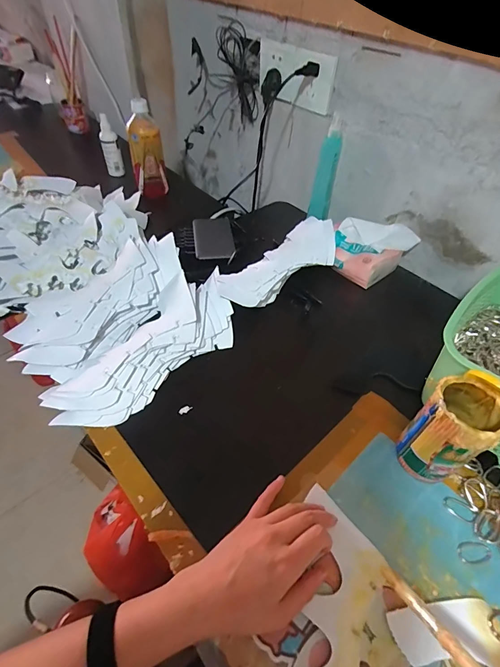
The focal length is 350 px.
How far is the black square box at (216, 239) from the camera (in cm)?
66.4
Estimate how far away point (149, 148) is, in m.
0.728
